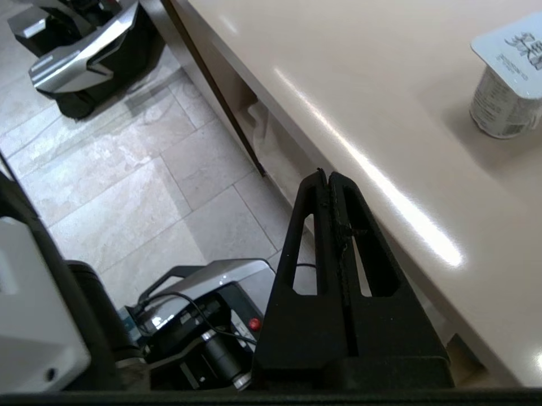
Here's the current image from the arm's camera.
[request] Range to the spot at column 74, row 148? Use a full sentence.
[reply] The distance between the lens and the spot at column 74, row 148 is 1.72 metres.
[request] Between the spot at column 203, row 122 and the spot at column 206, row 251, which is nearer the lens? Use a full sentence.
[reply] From the camera's viewpoint, the closer of the spot at column 206, row 251 and the spot at column 203, row 122 is the spot at column 206, row 251.
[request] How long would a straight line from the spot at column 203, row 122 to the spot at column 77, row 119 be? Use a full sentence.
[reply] The spot at column 203, row 122 and the spot at column 77, row 119 sit about 0.67 metres from each other.
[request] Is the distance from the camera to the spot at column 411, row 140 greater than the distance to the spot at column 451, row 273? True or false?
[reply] true
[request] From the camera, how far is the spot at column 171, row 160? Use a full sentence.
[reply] Along the camera's viewing axis, the spot at column 171, row 160 is 1.53 metres out.
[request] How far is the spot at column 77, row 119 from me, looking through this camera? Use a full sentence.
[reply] Relative to the camera, the spot at column 77, row 119 sits at a depth of 1.80 metres.
